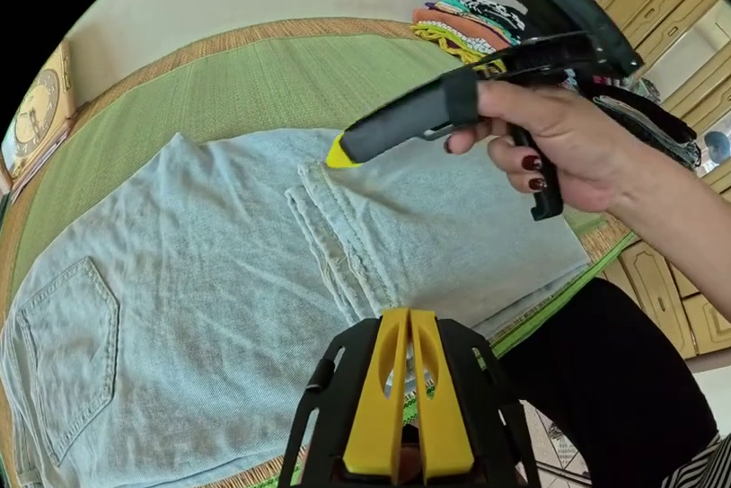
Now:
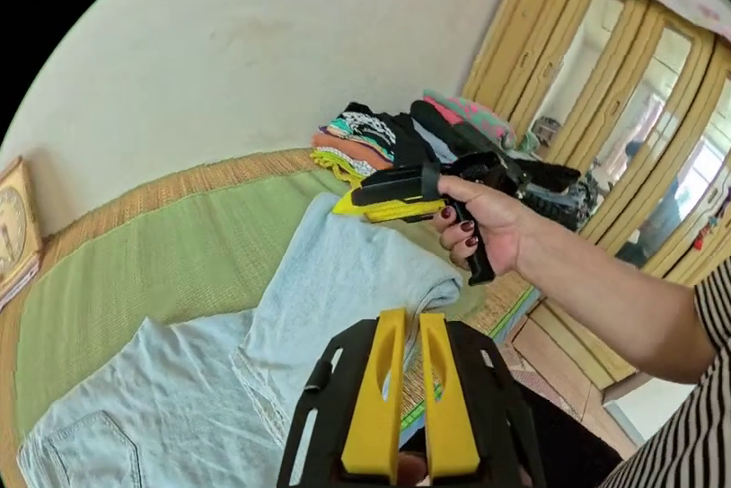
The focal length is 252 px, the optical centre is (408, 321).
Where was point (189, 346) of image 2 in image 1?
[227, 164]
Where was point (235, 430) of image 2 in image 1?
[277, 281]
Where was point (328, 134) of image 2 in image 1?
[435, 10]
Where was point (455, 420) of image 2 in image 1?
moved
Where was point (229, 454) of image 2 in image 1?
[260, 317]
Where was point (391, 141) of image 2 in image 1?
[519, 27]
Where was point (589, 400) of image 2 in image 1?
hidden
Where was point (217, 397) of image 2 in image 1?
[260, 230]
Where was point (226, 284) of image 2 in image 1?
[302, 109]
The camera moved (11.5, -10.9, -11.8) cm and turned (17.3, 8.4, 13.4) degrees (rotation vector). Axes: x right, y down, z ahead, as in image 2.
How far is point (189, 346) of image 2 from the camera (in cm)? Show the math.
Same point in image 1: (227, 164)
Lens distortion: too large to triangulate
Estimated depth ≈ 34.9 cm
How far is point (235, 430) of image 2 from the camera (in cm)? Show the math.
Same point in image 1: (277, 281)
Lens distortion: too large to triangulate
Estimated depth ≈ 30.7 cm
